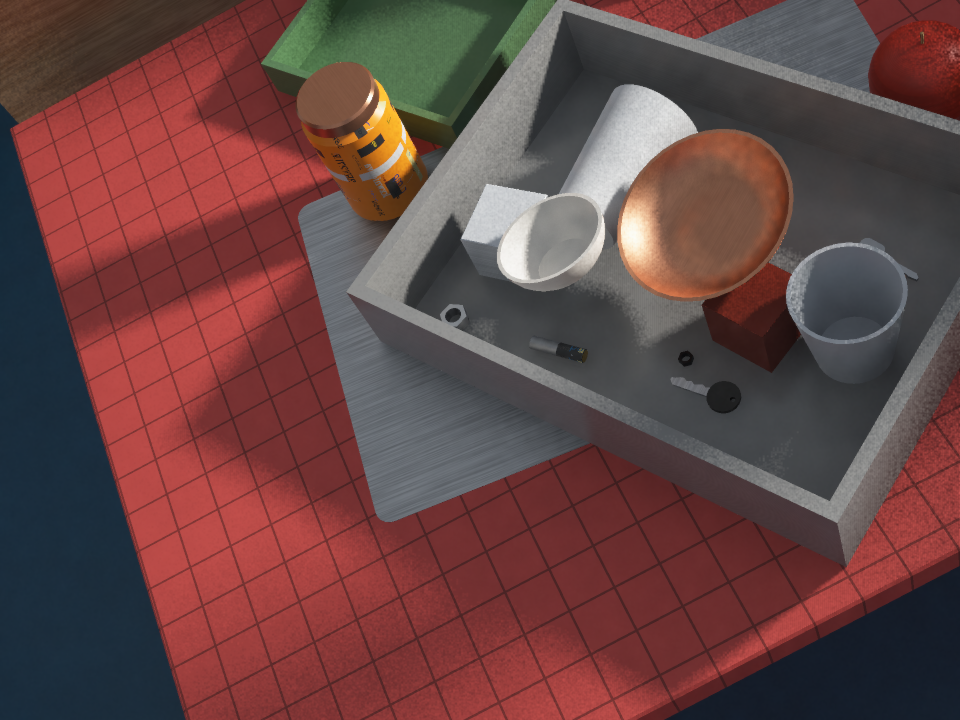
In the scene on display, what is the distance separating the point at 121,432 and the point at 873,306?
0.592m

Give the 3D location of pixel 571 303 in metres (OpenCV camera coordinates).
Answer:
(0.069, -0.043, 1.100)

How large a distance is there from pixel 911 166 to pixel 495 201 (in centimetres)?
30.6

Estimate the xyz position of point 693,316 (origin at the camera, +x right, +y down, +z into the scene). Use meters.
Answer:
(0.156, -0.032, 1.063)

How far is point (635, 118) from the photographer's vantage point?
1073 mm

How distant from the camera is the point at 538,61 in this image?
45.16 inches

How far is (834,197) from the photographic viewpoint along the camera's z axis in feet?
3.536

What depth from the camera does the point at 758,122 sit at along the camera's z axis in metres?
1.122

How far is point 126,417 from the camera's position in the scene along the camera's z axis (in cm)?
117.4

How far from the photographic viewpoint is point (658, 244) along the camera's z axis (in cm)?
104.5

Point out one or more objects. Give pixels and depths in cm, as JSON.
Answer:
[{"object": "battery", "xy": [558, 349], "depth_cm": 107.1}, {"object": "jar", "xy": [360, 140], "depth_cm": 110.2}]

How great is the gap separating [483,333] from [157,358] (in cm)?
28.2

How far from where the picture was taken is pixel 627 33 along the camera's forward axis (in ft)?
3.682

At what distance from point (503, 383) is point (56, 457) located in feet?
3.771

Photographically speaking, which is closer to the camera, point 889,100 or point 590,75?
point 889,100

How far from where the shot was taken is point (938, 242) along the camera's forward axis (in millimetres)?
1035

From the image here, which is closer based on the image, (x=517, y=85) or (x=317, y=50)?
(x=517, y=85)

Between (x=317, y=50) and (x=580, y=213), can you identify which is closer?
(x=580, y=213)
